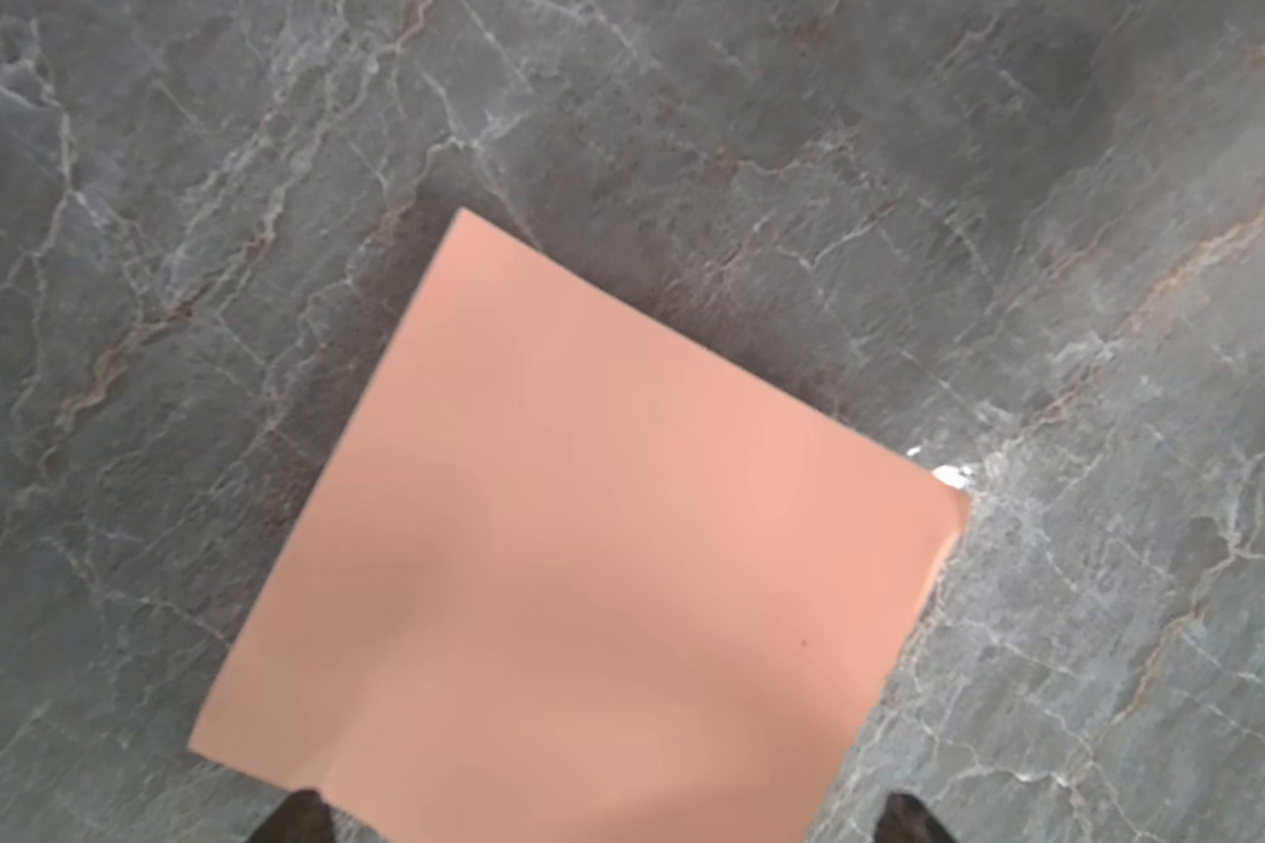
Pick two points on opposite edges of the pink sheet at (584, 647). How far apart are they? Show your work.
True span ≈ 8.2 cm
Edges: (307, 502), (833, 777)
Apparent span = √((833 - 307)² + (777 - 502)²) = 594 px
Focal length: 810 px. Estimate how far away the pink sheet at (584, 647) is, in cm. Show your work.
Depth = focal length · true span / apparent span = 810 · 8.2 / 594 = 11.2 cm
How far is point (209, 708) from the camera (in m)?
0.116
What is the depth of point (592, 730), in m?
0.111
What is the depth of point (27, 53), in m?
0.103
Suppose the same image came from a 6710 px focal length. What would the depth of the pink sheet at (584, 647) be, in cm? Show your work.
Depth = focal length · true span / apparent span = 6710 · 8.2 / 594 = 92.6 cm
